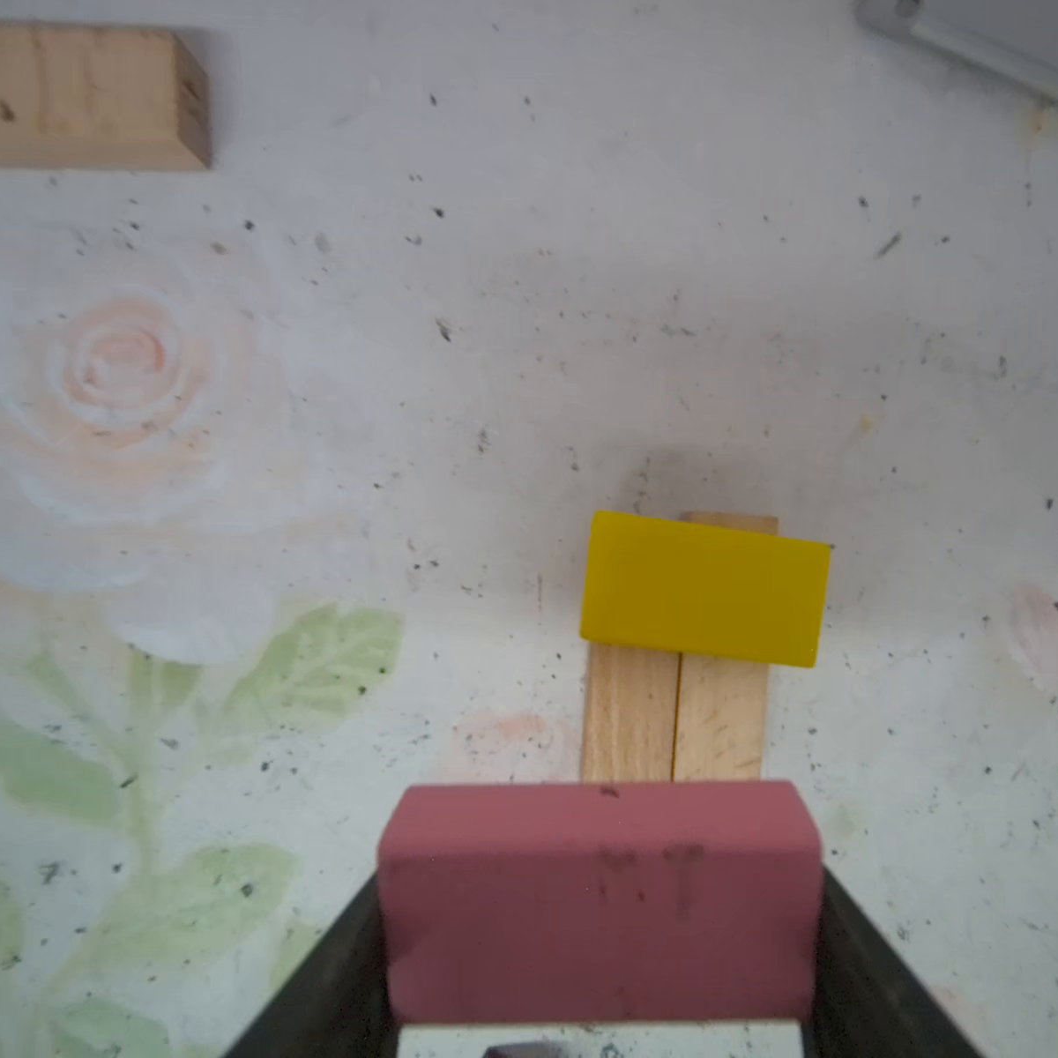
Question: Measure the yellow block at 692,589 for me, longest side. (Unit: centimeters)
Answer: 6.0 centimetres

Question: Identify the one closer to the camera: the yellow block at 692,589 or the pink block at 569,901.
Answer: the pink block

